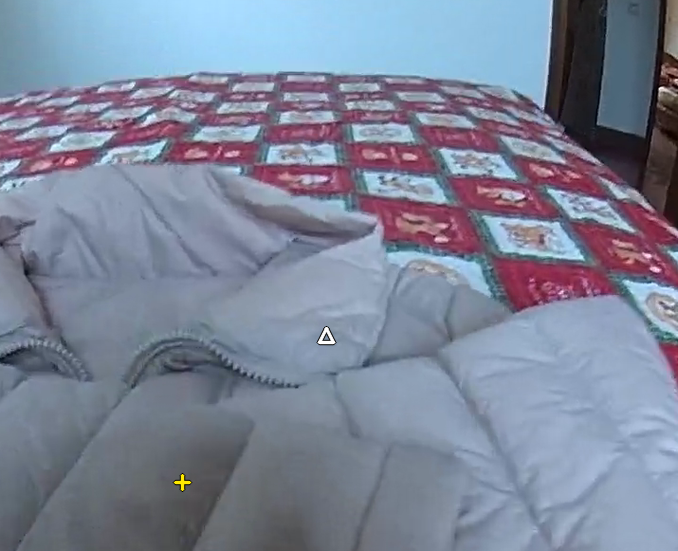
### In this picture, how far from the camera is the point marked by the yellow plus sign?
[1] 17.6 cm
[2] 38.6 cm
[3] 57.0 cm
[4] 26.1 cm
1

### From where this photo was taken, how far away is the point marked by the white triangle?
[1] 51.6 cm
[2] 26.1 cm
2

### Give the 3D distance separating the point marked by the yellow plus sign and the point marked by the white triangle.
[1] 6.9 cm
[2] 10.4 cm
2

